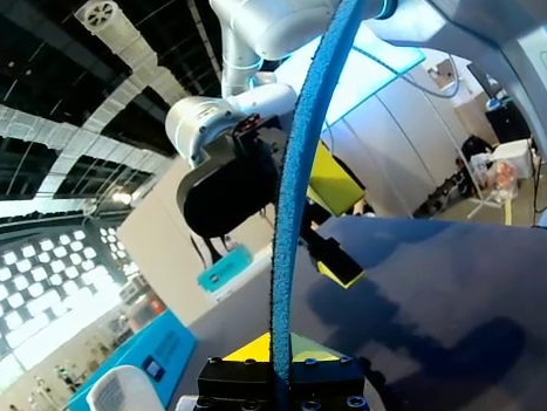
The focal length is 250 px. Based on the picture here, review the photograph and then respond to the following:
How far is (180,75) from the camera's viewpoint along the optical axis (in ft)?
15.471

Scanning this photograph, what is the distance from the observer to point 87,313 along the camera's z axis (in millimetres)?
4345

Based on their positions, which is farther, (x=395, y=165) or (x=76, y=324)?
(x=76, y=324)

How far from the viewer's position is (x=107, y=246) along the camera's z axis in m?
5.617

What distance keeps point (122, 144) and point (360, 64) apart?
535.5 centimetres

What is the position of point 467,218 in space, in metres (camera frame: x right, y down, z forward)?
(1.513, 0.042, 1.502)

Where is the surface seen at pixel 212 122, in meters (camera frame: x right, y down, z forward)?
(-0.069, -0.096, 0.266)

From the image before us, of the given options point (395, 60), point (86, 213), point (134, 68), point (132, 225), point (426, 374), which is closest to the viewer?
point (426, 374)

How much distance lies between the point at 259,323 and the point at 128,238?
2540mm

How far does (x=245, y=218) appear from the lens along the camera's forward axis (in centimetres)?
23.5

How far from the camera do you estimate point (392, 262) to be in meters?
0.354

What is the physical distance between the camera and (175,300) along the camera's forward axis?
8.122 ft

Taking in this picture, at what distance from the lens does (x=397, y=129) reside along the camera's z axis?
2119 mm

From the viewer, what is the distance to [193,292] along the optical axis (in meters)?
2.431

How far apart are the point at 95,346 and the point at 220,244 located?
17.072ft

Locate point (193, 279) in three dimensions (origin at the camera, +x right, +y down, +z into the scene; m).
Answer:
(-0.840, 0.751, 2.413)

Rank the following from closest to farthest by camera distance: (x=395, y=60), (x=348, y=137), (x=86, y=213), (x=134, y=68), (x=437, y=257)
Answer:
1. (x=437, y=257)
2. (x=395, y=60)
3. (x=348, y=137)
4. (x=134, y=68)
5. (x=86, y=213)

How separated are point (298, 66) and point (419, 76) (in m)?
1.437

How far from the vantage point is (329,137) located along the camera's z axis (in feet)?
6.848

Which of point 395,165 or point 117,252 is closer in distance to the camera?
point 395,165

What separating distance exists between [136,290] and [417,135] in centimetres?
472.3

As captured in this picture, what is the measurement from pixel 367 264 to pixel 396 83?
2.366 metres

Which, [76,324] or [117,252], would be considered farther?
[117,252]
